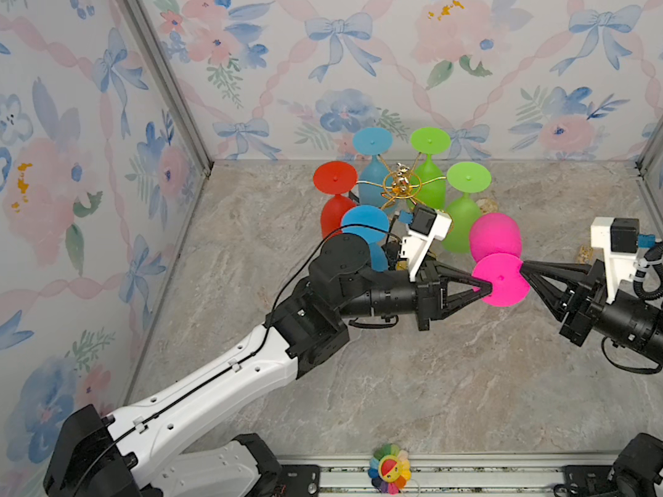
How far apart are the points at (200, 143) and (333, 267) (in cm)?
85.7
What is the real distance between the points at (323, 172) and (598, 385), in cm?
65.1
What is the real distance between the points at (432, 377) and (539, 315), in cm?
26.3
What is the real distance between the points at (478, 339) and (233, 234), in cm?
61.2
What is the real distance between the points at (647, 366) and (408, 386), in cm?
46.7
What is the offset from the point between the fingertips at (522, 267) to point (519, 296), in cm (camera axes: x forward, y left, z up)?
1.3, 0.0, -3.9
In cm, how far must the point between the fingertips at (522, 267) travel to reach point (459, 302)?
9.2
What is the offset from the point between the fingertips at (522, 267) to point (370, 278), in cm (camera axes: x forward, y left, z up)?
-7.3, 19.0, -0.3
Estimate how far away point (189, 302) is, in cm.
97.8
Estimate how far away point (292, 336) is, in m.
0.53
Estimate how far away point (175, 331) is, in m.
0.94
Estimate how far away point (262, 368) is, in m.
0.49
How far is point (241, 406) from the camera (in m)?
0.48
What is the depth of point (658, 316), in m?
0.49
